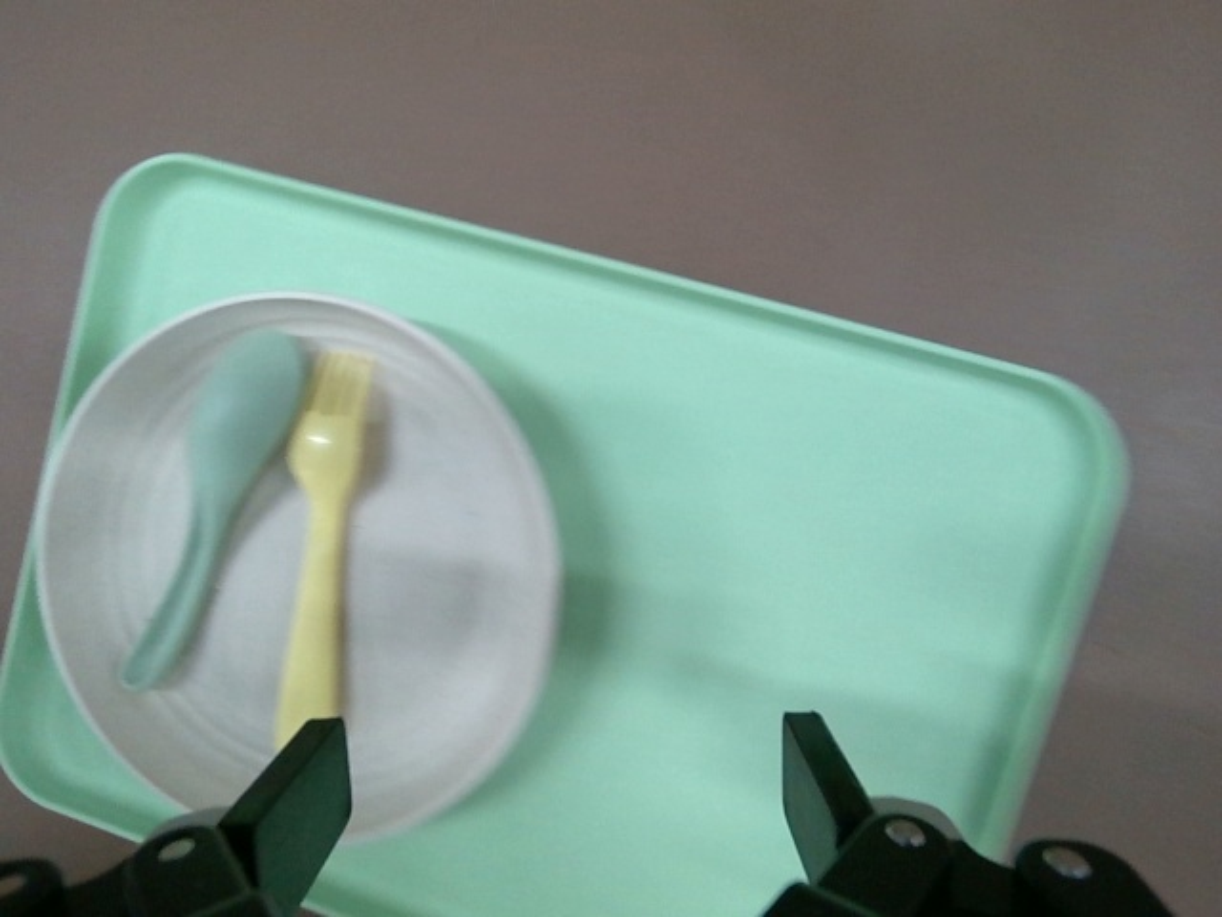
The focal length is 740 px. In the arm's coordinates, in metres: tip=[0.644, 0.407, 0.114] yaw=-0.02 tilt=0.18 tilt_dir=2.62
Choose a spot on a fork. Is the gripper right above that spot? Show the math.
Fork: at (329, 434)
Going straight down, the gripper lands at: (628, 619)
Error right in the image: about -0.103 m
Error up in the image: about 0.068 m
Image right, in the arm's axes = (cos(yaw), sin(yaw)) = (cos(-0.02), sin(-0.02)) = (1.000, -0.020)
Image up, in the arm's axes = (-sin(yaw), cos(yaw)) = (0.020, 1.000)
Move = error right * image right + error up * image up = -0.103 * (1.000, -0.020) + 0.068 * (0.020, 1.000) = (-0.102, 0.070) m
New position = tip + move = (0.644, 0.407) + (-0.102, 0.070) = (0.542, 0.477) m
Length of the move = sqrt((-0.102)^2 + 0.070^2) = 0.124 m
Lined up (within 0.02 m)? 0.124 >= 0.02, so no
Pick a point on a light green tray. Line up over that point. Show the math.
Light green tray: at (842, 520)
Going straight down, the gripper lands at: (628, 619)
Error right in the image: about 0.075 m
Error up in the image: about 0.036 m
Image right, in the arm's axes = (cos(yaw), sin(yaw)) = (cos(-0.02), sin(-0.02)) = (1.000, -0.020)
Image up, in the arm's axes = (-sin(yaw), cos(yaw)) = (0.020, 1.000)
Move = error right * image right + error up * image up = 0.075 * (1.000, -0.020) + 0.036 * (0.020, 1.000) = (0.076, 0.034) m
New position = tip + move = (0.644, 0.407) + (0.076, 0.034) = (0.720, 0.441) m
Length of the move = sqrt(0.076^2 + 0.034^2) = 0.083 m
Lined up before the move (within 0.02 m)? 0.083 >= 0.02, so no
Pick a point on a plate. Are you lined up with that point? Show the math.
Plate: at (451, 535)
Going straight down, the gripper lands at: (628, 619)
Error right in the image: about -0.065 m
Error up in the image: about 0.030 m
Image right, in the arm's axes = (cos(yaw), sin(yaw)) = (cos(-0.02), sin(-0.02)) = (1.000, -0.020)
Image up, in the arm's axes = (-sin(yaw), cos(yaw)) = (0.020, 1.000)
Move = error right * image right + error up * image up = -0.065 * (1.000, -0.020) + 0.030 * (0.020, 1.000) = (-0.064, 0.031) m
New position = tip + move = (0.644, 0.407) + (-0.064, 0.031) = (0.580, 0.438) m
Length of the move = sqrt((-0.064)^2 + 0.031^2) = 0.071 m
Lined up (within 0.02 m)? 0.071 >= 0.02, so no
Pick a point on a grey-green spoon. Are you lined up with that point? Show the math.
Grey-green spoon: at (243, 415)
Going straight down, the gripper lands at: (628, 619)
Error right in the image: about -0.130 m
Error up in the image: about 0.074 m
Image right, in the arm's axes = (cos(yaw), sin(yaw)) = (cos(-0.02), sin(-0.02)) = (1.000, -0.020)
Image up, in the arm's axes = (-sin(yaw), cos(yaw)) = (0.020, 1.000)
Move = error right * image right + error up * image up = -0.130 * (1.000, -0.020) + 0.074 * (0.020, 1.000) = (-0.129, 0.077) m
New position = tip + move = (0.644, 0.407) + (-0.129, 0.077) = (0.515, 0.484) m
Length of the move = sqrt((-0.129)^2 + 0.077^2) = 0.150 m
Lined up (within 0.02 m)? 0.150 >= 0.02, so no
